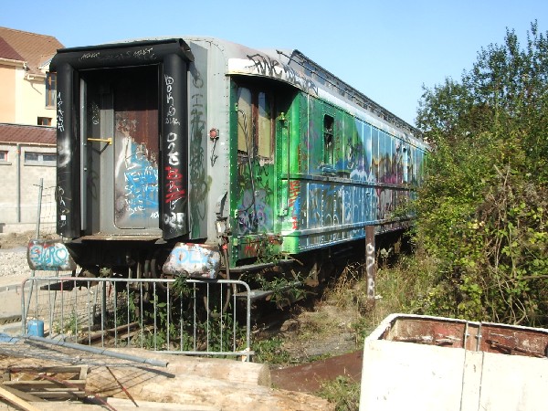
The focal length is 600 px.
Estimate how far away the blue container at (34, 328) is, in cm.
619.1
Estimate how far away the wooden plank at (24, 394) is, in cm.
413.3
